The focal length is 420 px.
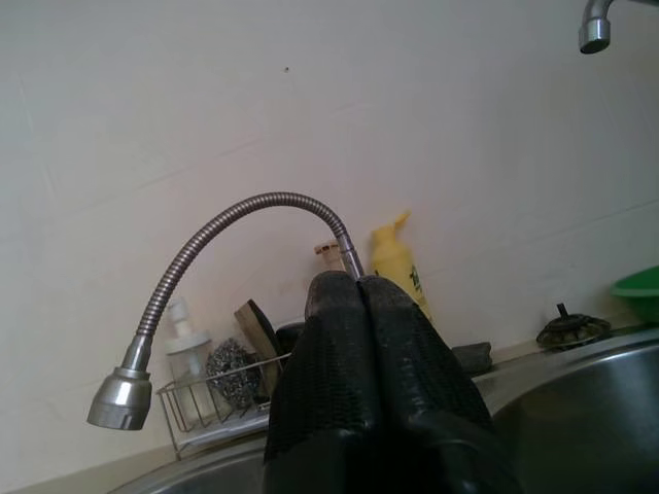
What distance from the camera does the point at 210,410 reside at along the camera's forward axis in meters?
0.513

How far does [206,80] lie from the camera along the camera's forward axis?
1.861 ft

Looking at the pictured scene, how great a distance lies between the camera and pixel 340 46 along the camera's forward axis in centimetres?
54.8

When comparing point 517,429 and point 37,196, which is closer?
point 517,429

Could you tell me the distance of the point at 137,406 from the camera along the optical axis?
0.302m

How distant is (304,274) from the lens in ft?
1.781

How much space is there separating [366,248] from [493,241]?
0.160 meters

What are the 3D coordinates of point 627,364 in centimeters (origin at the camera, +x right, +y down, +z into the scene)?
(28.4, 11.3, 40.0)

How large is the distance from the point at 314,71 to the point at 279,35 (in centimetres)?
6.9

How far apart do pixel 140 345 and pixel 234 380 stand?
7.68 inches

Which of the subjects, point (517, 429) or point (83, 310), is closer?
point (517, 429)

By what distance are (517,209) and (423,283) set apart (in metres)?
0.149

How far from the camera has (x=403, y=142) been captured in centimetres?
53.8

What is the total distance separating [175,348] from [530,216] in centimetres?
46.9

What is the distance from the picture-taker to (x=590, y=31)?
33.8cm

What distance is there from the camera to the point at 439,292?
0.530m

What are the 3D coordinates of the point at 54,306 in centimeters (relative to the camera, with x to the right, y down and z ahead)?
(-38.6, 8.2, 58.2)

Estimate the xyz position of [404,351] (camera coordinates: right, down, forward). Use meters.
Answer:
(0.011, 0.016, 0.066)

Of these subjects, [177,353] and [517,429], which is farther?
[177,353]

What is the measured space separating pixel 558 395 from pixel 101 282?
0.569 m

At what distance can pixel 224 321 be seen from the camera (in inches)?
21.72
